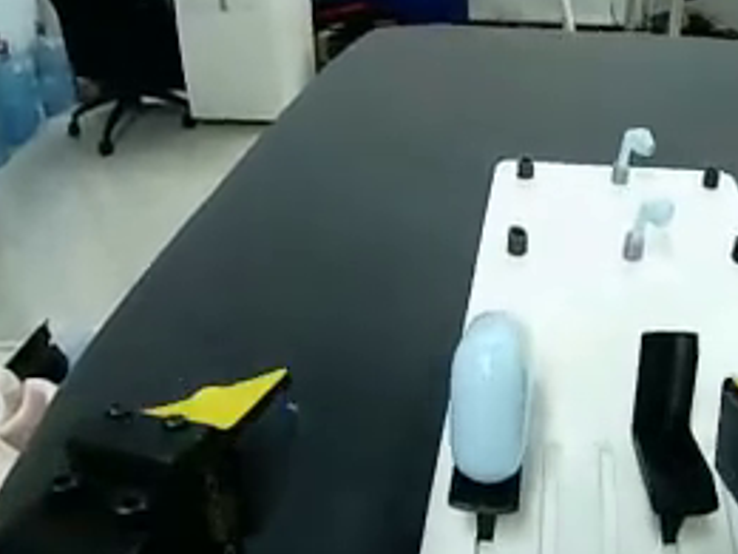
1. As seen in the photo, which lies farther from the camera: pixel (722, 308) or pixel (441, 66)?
Of pixel (722, 308) and pixel (441, 66), the one farther from the camera is pixel (441, 66).
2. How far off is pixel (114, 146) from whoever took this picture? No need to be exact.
The distance from the camera to pixel (114, 146) is 2394 millimeters.
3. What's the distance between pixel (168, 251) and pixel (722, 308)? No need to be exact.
In the real scene, pixel (168, 251) and pixel (722, 308) are separated by 305 millimeters, point to point.
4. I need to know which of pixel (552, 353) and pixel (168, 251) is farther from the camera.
Out of pixel (552, 353) and pixel (168, 251), the one further from the camera is pixel (168, 251).
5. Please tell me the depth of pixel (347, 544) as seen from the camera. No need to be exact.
Pixel (347, 544) sits 197 millimeters from the camera.
